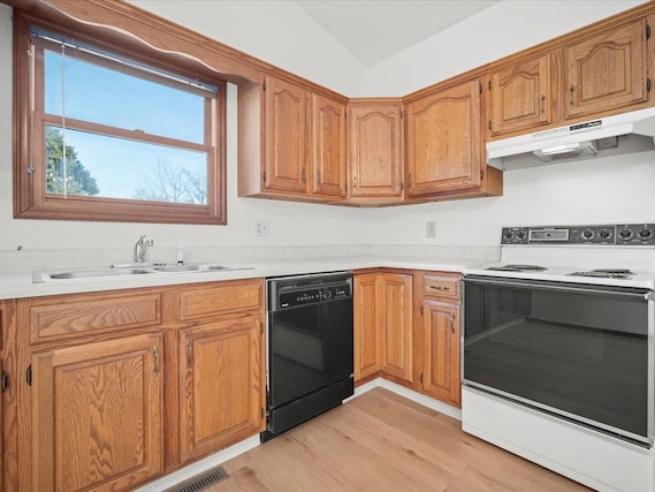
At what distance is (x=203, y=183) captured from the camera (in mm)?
2288

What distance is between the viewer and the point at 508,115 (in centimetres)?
211

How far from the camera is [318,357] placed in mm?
2052

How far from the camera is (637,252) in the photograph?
176cm

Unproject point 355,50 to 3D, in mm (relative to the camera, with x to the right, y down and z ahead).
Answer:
(255, -1796, 3079)

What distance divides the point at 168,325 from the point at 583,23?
286 centimetres

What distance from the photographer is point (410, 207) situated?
2.99m

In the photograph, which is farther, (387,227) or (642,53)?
(387,227)

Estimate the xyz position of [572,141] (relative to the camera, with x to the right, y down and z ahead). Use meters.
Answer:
(1.31, -0.56, 1.78)

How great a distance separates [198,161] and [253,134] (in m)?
0.42

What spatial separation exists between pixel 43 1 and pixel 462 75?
2357 mm

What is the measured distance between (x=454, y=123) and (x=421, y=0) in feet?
3.19

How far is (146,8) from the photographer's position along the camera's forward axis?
1.90m

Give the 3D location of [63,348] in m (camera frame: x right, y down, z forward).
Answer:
(-0.98, 0.38, 1.26)

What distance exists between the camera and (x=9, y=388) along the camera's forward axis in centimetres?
116

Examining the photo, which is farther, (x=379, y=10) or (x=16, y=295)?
(x=379, y=10)

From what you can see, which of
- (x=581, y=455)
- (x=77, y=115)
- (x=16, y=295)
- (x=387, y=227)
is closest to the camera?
(x=16, y=295)

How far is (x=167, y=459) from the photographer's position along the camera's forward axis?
4.95 ft

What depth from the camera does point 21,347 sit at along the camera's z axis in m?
1.18

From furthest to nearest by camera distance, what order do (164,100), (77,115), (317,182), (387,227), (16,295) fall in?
(387,227) → (317,182) → (164,100) → (77,115) → (16,295)

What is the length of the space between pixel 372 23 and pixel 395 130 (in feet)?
2.98

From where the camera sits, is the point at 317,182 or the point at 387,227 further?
the point at 387,227

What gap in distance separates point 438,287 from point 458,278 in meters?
0.16
